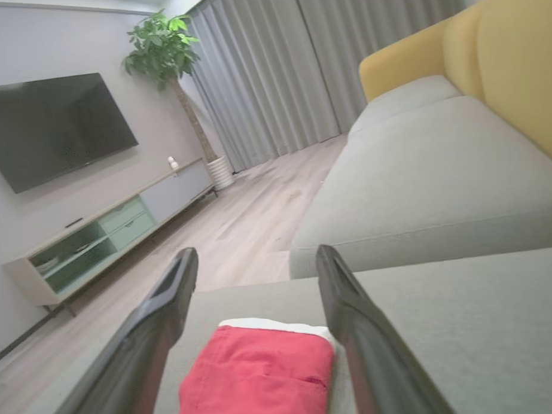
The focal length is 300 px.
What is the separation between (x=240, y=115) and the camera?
4.062m

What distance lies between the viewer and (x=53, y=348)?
150.2cm

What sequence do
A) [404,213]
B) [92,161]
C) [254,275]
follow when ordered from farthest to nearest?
[92,161]
[254,275]
[404,213]

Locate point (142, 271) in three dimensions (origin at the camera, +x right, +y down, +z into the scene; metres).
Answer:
(-0.977, 0.474, 2.057)

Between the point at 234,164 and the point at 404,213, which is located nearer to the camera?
the point at 404,213

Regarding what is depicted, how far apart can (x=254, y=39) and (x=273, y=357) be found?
3953 millimetres

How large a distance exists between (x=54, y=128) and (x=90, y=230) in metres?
0.859

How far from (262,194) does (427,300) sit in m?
2.328

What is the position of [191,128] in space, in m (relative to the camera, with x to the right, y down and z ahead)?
(-1.079, -0.993, 3.751)

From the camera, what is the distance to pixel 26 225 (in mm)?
1949

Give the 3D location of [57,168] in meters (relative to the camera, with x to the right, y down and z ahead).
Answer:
(-1.690, -0.304, 2.160)

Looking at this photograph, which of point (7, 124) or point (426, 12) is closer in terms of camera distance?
point (7, 124)

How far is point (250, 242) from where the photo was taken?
1.744m

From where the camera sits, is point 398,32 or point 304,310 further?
point 398,32

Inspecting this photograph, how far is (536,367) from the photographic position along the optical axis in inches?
9.06

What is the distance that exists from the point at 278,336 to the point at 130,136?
2.994m

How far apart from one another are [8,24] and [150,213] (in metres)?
1.804

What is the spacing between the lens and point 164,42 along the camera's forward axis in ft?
10.157

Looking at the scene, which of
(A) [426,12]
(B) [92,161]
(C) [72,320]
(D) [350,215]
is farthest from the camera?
(A) [426,12]

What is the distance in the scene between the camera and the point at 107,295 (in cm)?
191.9

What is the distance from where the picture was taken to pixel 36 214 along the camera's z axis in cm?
201.9

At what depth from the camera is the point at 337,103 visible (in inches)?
143.36

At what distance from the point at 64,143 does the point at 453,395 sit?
2803 mm
